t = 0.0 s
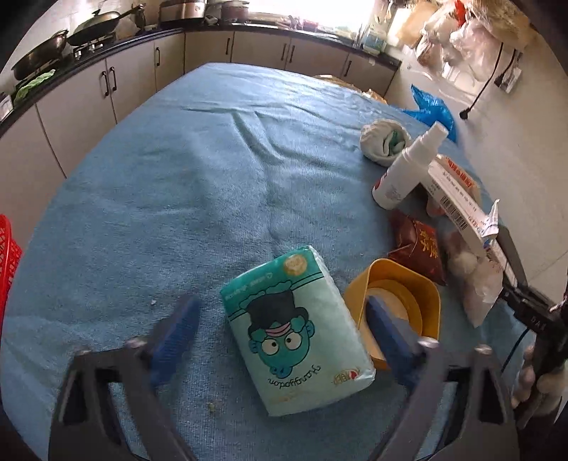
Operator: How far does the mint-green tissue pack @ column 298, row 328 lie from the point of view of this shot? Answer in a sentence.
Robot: From the viewpoint of this photo, the mint-green tissue pack @ column 298, row 328 is 0.089 m away.
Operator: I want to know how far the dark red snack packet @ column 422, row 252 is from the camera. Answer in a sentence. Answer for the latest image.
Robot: The dark red snack packet @ column 422, row 252 is at a depth of 0.138 m.
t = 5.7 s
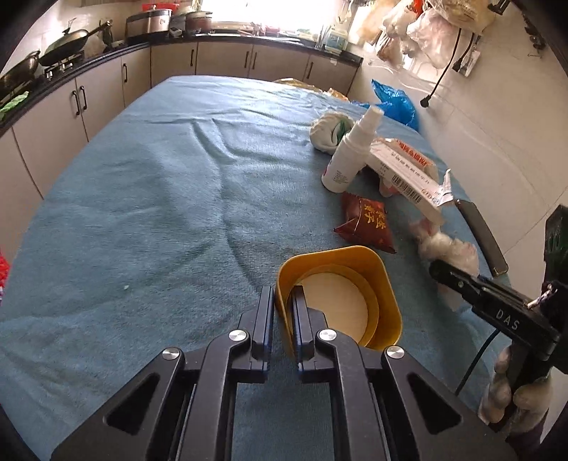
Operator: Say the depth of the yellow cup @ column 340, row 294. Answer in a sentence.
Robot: The yellow cup @ column 340, row 294 sits 0.133 m from the camera.
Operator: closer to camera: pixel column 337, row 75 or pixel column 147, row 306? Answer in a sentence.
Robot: Between pixel column 337, row 75 and pixel column 147, row 306, the one that comes first in depth is pixel column 147, row 306.
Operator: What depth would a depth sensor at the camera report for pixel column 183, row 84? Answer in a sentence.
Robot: From where the picture was taken, pixel column 183, row 84 is about 0.348 m away.
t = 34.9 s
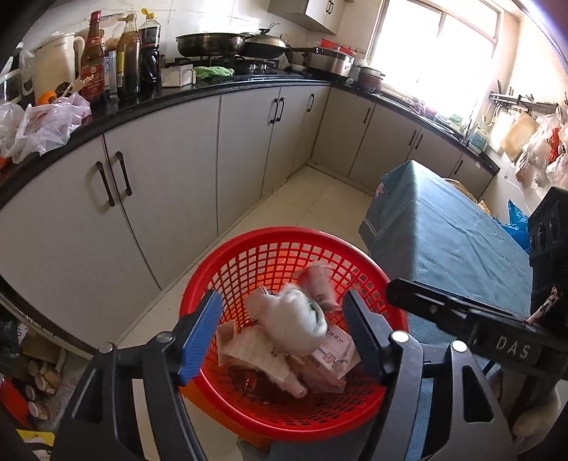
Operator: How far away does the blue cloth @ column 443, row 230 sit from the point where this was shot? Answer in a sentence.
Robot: The z-distance from the camera to the blue cloth @ column 443, row 230 is 0.323 m.
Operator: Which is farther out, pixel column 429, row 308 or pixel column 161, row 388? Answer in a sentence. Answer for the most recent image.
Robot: Comparing pixel column 429, row 308 with pixel column 161, row 388, the object at greater depth is pixel column 429, row 308.
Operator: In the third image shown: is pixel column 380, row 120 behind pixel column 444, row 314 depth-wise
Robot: Yes.
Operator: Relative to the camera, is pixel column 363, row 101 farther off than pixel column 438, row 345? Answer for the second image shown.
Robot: Yes.
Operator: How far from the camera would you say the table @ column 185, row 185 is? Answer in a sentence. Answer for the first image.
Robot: The table @ column 185, row 185 sits 0.161 m from the camera.
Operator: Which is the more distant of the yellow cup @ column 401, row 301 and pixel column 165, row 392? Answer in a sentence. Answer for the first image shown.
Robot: Comparing how far the yellow cup @ column 401, row 301 and pixel column 165, row 392 are from the camera, the farther is the yellow cup @ column 401, row 301.
